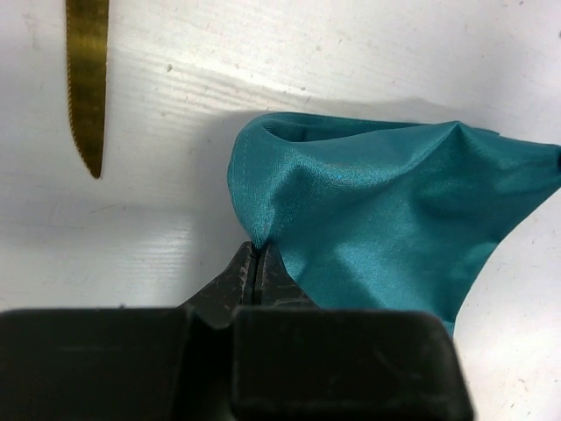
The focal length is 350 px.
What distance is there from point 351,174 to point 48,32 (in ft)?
0.477

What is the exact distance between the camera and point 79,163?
0.159 m

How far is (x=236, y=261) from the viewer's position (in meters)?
0.118

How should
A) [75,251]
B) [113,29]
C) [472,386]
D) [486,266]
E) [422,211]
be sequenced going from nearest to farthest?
1. [113,29]
2. [75,251]
3. [422,211]
4. [486,266]
5. [472,386]

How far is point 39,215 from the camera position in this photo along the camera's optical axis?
15.9cm

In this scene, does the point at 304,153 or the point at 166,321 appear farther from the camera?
the point at 304,153

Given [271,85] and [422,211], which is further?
[422,211]

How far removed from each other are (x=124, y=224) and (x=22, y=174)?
49mm

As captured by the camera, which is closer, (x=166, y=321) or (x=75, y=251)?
(x=166, y=321)

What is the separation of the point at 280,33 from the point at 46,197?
0.140m

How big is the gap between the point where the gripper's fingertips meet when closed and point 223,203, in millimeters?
54

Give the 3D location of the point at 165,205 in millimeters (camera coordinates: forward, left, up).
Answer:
(180, 57, 4)

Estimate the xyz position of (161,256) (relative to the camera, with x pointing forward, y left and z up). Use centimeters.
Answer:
(18.7, 6.1, -2.3)

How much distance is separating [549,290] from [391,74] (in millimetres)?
321

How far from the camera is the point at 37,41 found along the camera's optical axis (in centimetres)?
14.0

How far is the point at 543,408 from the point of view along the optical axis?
449 mm

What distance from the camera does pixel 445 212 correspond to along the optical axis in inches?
9.45

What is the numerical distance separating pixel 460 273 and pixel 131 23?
0.279 m

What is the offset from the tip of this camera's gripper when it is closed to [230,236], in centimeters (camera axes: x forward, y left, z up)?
(5.0, 2.0, 0.4)

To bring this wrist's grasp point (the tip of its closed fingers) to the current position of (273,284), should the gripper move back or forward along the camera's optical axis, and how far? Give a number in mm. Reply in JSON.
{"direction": "back", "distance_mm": 53}

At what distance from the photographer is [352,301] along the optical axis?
0.794 feet

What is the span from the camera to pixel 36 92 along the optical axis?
145 millimetres

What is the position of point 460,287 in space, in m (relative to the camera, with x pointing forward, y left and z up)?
(0.281, -0.154, -0.060)

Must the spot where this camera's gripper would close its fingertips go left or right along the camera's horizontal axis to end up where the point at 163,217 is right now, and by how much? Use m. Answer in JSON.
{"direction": "left", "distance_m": 0.053}

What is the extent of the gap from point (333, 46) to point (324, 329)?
0.628 feet

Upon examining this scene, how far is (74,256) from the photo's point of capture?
17.0 cm

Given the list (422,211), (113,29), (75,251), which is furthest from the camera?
(422,211)
